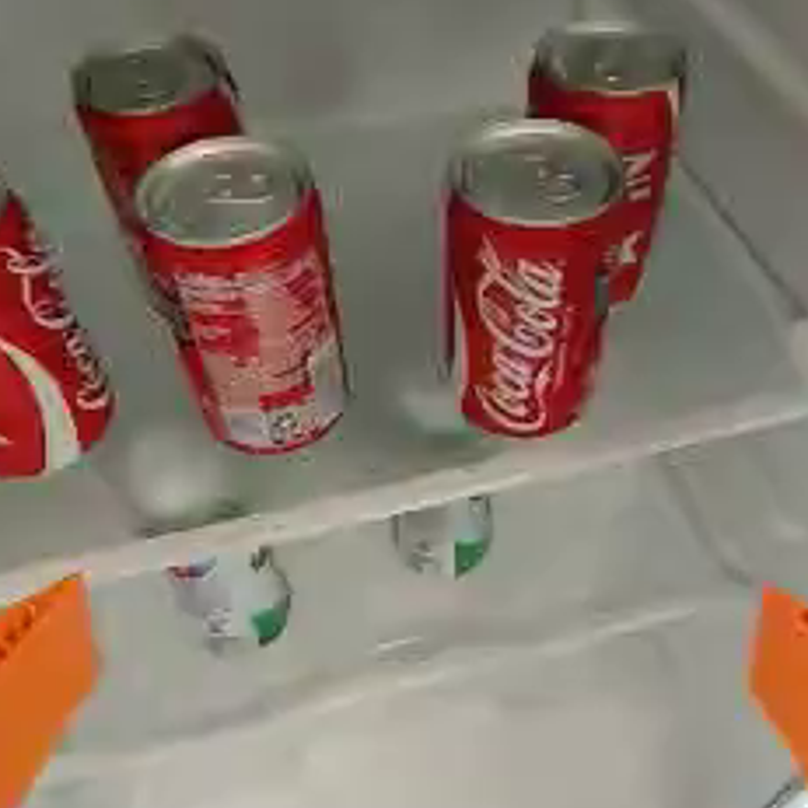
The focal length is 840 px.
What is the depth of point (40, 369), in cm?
27.6
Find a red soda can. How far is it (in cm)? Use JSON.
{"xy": [533, 190], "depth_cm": 24.9}
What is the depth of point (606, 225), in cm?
24.8
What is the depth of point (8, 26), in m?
0.400
